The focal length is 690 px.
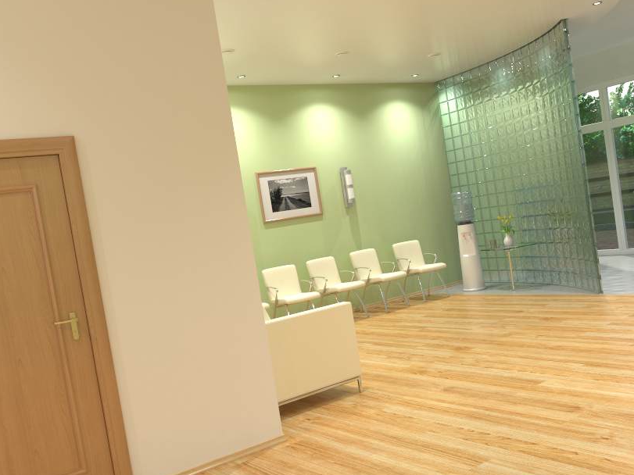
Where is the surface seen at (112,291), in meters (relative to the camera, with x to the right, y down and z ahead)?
(-1.19, 0.31, 4.06)

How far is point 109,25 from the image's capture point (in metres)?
4.16

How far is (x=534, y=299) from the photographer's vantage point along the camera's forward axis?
875 cm

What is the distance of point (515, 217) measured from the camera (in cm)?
1031

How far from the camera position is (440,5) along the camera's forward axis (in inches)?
272

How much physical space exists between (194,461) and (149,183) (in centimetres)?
173

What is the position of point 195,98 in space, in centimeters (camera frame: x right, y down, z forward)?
(-77, -88, 443)

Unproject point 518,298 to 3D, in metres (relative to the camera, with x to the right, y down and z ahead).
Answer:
(2.66, 0.80, 9.06)

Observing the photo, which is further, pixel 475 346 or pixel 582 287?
pixel 582 287

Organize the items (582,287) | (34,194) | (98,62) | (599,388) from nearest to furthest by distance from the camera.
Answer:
(34,194) → (98,62) → (599,388) → (582,287)

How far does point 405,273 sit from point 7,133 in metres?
6.80

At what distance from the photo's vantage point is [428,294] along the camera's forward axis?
35.5ft

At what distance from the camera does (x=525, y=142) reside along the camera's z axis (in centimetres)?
985

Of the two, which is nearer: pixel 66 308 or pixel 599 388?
pixel 66 308

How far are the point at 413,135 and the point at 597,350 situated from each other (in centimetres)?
598

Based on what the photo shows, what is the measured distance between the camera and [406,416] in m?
4.74

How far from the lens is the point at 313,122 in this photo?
997cm

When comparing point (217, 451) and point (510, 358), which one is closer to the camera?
point (217, 451)

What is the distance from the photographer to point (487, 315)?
8.16 m

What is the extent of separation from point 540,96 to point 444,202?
2.60 metres

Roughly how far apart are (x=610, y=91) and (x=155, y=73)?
381 inches

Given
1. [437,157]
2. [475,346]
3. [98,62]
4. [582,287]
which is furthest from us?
[437,157]

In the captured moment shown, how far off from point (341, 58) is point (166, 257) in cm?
509
